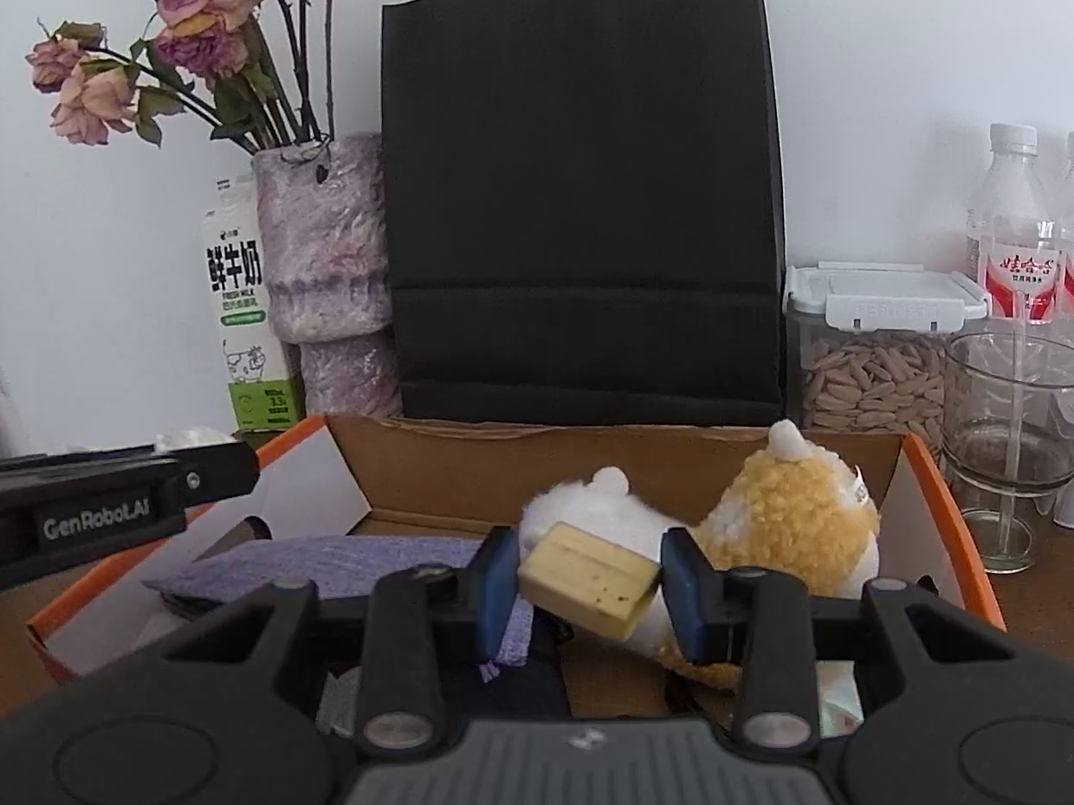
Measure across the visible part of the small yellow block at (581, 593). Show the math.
Real size ≈ 2.0 cm
Edges: (568, 622), (606, 541)
Apparent size = √((606 - 568)² + (622 - 541)²) = 89 px
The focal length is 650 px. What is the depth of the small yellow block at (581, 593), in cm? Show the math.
Distance from the camera = focal length × real size / apparent size = 650 × 2.0 / 89 = 14.6 cm
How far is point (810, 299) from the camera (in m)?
0.33
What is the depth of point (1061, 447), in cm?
24.0
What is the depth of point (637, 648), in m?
0.23
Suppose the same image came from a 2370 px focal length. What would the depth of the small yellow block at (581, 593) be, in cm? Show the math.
Distance from the camera = focal length × real size / apparent size = 2370 × 2.0 / 89 = 53.3 cm
